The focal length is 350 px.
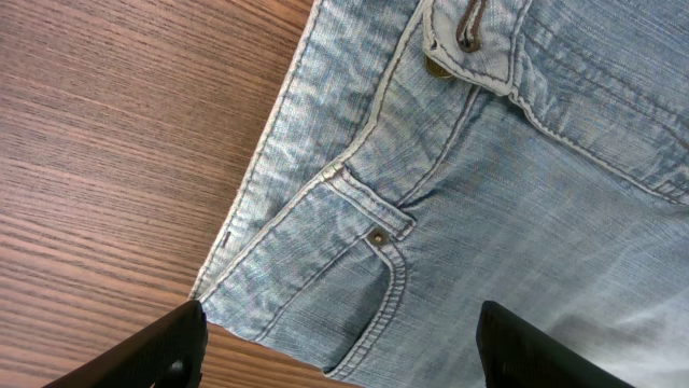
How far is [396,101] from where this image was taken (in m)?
0.145

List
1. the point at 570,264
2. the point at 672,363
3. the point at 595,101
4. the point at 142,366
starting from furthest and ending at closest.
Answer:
the point at 672,363 > the point at 570,264 > the point at 595,101 > the point at 142,366

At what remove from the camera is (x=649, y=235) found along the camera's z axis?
198 millimetres

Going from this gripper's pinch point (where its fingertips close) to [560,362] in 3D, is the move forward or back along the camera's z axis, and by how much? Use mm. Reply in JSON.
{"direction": "back", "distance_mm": 33}

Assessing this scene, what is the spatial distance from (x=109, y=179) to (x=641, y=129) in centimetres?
25.0

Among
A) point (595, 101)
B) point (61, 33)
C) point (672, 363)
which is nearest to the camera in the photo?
point (61, 33)

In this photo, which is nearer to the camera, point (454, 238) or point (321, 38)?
point (321, 38)

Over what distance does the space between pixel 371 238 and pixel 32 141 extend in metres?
0.152

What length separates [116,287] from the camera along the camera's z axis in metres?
0.178

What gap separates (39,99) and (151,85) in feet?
0.144

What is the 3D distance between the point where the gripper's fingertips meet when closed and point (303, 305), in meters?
0.095

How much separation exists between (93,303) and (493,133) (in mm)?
216

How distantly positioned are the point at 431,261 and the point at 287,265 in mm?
73

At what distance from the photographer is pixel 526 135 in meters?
0.159

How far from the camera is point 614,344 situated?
0.801ft

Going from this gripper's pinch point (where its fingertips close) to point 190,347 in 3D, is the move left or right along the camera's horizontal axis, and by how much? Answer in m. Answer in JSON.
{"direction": "left", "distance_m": 0.037}

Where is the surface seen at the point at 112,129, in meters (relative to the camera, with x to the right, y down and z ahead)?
(-0.098, -0.028, 0.147)

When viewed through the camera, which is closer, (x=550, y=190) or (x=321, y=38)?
(x=321, y=38)

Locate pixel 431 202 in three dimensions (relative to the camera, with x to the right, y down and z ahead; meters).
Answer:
(0.040, 0.003, 0.164)

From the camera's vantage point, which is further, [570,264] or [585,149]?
[570,264]

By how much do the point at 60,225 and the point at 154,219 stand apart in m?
0.042

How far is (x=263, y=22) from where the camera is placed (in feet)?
0.451

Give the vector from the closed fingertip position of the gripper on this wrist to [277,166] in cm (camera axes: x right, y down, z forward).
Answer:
(-2.9, -4.6, 5.9)

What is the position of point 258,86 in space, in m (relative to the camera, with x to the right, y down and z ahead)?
(-0.036, -0.046, 0.147)

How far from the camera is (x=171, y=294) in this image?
7.25 inches

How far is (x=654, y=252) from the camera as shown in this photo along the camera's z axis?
0.203m

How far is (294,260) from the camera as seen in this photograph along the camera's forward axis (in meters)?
0.170
